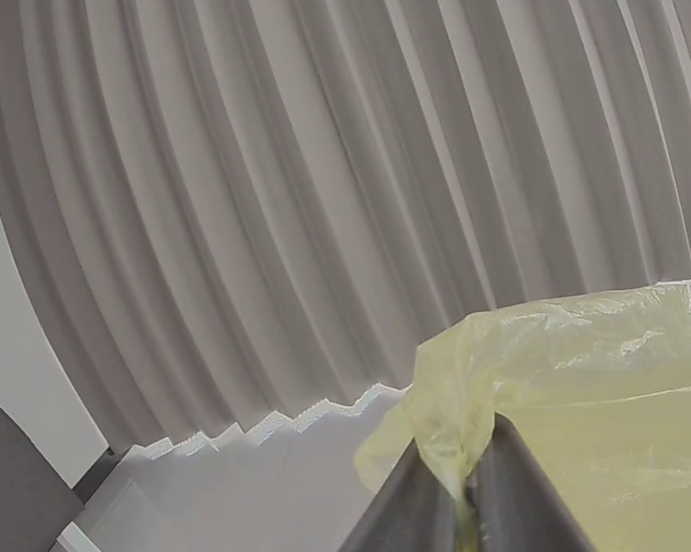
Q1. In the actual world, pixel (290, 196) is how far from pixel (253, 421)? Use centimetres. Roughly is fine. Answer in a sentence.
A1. Pixel (253, 421) lies at a distance from pixel (290, 196) of about 93 centimetres.

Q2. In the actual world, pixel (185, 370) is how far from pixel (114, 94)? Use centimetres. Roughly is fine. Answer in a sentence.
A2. Pixel (114, 94) lies at a distance from pixel (185, 370) of about 108 centimetres.

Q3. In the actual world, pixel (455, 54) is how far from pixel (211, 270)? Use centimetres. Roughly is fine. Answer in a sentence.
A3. Pixel (211, 270) lies at a distance from pixel (455, 54) of about 115 centimetres.

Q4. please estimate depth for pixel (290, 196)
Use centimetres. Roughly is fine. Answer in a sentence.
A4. From where the picture was taken, pixel (290, 196) is about 145 centimetres away.

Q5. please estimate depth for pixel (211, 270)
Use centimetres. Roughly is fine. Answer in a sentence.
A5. Pixel (211, 270) lies at roughly 157 centimetres from the camera.

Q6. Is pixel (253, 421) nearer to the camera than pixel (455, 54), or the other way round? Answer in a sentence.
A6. Of pixel (455, 54) and pixel (253, 421), the camera is closer to pixel (455, 54).

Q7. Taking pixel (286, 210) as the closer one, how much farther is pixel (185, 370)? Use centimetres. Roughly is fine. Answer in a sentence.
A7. The extra depth of pixel (185, 370) over pixel (286, 210) is 25 centimetres.

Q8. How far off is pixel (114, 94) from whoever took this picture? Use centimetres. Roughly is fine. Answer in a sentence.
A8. Relative to the camera, pixel (114, 94) sits at a depth of 141 centimetres.

